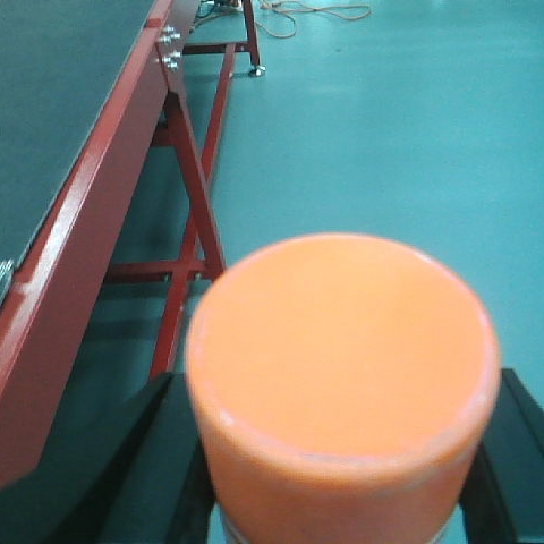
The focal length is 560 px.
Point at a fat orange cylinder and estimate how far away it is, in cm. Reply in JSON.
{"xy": [341, 339], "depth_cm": 9.7}
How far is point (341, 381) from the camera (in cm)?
9.0
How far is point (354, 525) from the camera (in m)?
0.083
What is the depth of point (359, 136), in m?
2.056
